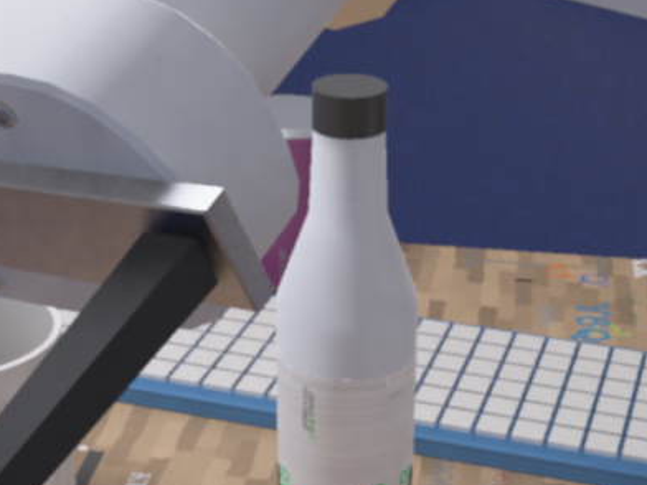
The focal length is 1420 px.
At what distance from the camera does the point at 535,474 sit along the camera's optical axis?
2.358 feet

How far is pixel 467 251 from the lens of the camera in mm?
971

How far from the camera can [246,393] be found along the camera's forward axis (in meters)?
0.77

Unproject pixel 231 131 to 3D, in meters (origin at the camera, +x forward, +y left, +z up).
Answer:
(0.238, 0.015, 0.018)

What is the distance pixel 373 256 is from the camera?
571mm

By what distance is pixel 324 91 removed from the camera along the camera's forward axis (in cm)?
55.3

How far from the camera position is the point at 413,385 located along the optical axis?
1.986 feet

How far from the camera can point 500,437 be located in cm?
72.8

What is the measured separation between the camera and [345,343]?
574mm

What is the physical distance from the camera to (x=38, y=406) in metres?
0.21

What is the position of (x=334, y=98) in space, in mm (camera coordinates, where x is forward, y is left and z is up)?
(548, -4, 55)

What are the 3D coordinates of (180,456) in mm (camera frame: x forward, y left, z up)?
(739, 74, -111)
